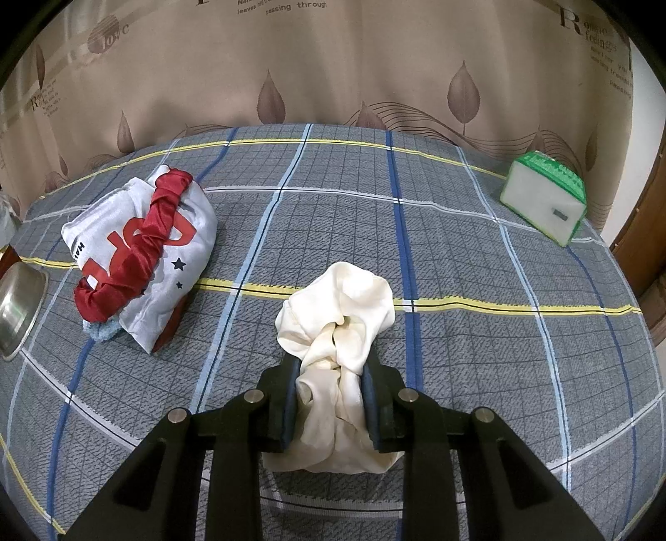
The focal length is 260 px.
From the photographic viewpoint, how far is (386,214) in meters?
0.201

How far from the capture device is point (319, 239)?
0.180 m

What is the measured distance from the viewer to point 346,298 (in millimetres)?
112

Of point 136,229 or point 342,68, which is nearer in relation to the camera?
point 136,229

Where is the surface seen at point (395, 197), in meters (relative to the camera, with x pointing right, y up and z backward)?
(0.058, 0.077, -0.218)

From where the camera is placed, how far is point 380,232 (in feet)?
0.611

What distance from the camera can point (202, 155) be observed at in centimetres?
27.7

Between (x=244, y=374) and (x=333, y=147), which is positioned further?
(x=333, y=147)

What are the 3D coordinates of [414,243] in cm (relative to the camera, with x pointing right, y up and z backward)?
(6.1, 2.9, -18.0)

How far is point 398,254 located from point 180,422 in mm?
158

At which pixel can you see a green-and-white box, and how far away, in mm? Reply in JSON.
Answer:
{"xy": [542, 202], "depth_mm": 190}

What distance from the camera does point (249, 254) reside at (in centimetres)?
17.1

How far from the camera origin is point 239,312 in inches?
5.55

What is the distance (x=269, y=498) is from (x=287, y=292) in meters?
0.113

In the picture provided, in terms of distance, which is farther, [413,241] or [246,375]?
[413,241]

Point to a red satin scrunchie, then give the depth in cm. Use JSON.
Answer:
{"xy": [141, 245], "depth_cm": 11.2}

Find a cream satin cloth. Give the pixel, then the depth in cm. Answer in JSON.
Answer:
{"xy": [341, 316], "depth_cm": 10.6}

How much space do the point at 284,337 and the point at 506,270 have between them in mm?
174

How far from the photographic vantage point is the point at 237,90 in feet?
0.876

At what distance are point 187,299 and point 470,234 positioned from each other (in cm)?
22.2
